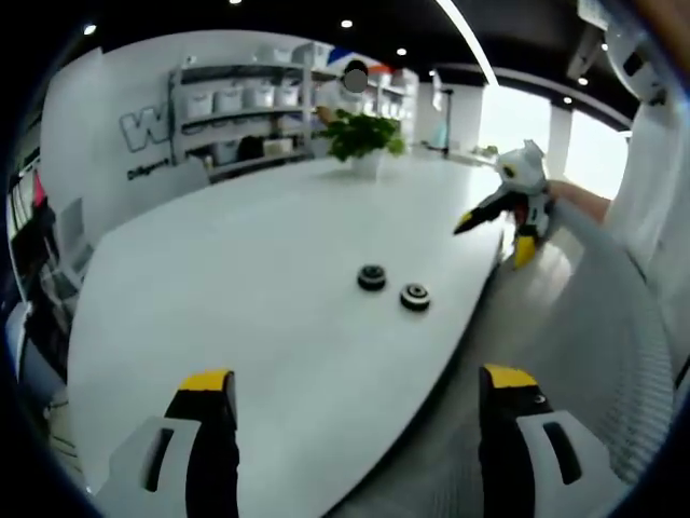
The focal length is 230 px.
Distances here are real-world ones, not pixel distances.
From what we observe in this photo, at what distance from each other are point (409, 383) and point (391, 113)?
449.2 cm

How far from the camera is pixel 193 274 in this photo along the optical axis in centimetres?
34.6

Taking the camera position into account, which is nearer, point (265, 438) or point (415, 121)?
point (265, 438)

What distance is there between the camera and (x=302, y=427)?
163 mm

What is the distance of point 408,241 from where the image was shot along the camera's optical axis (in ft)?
1.478

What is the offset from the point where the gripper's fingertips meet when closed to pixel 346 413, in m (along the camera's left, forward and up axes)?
(0.008, 0.061, -0.077)

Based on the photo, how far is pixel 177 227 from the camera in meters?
0.536

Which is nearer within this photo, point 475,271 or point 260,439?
point 260,439

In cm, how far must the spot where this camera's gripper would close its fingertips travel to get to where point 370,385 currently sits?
10.7

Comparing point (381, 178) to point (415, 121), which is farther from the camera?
point (415, 121)

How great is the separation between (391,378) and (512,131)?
5.438 meters

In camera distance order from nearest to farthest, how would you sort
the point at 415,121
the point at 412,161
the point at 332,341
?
the point at 332,341, the point at 412,161, the point at 415,121

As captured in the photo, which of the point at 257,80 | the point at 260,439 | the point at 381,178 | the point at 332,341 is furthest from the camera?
the point at 257,80

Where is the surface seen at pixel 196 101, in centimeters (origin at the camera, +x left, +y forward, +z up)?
(136.7, 128.0, 143.1)

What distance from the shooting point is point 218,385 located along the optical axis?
7.8cm

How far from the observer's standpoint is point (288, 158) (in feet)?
9.028

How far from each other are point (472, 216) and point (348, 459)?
1.254 feet

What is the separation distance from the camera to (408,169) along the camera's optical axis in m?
1.144

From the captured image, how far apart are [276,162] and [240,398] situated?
302.0 centimetres

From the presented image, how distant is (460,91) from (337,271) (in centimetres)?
576.3

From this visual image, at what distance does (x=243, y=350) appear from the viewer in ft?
0.755

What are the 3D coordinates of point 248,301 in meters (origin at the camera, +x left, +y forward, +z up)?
(0.146, 0.298, -0.052)

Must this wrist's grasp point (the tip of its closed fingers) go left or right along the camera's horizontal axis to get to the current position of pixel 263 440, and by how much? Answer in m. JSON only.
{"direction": "left", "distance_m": 0.081}

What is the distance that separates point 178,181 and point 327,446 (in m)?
1.365

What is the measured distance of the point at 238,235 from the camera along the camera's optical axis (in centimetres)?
47.0

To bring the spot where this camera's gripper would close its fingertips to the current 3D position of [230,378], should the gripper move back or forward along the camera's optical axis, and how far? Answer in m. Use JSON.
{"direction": "back", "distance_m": 0.028}

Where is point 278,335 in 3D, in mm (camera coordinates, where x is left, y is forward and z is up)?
(87, 253, -83)
